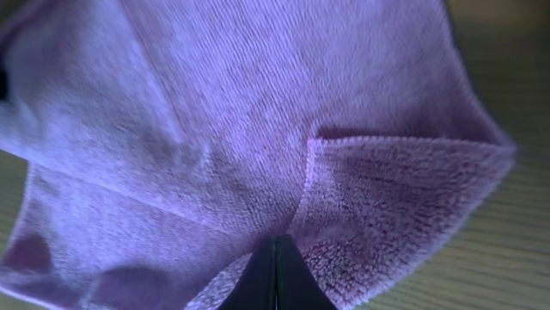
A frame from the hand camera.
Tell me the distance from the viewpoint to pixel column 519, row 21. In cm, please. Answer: 11.3 centimetres
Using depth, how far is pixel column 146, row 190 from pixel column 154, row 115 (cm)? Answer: 4.5 centimetres
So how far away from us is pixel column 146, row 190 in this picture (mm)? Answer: 166 millimetres
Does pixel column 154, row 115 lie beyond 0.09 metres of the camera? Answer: Yep
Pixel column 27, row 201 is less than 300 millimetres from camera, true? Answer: Yep
